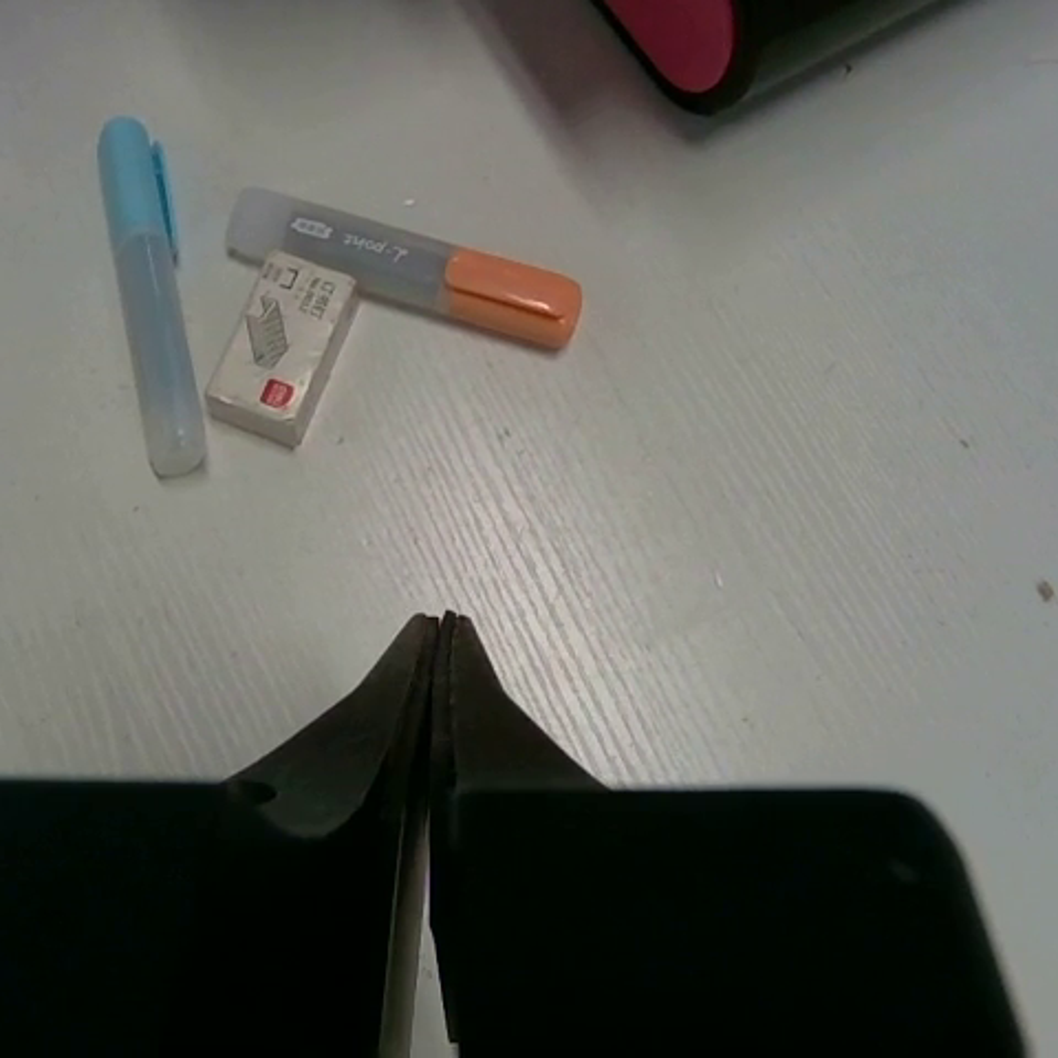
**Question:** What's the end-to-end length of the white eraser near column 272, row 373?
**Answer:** 5.6 cm

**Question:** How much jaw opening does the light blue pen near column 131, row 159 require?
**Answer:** 1.7 cm

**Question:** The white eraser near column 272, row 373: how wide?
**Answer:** 3.1 cm

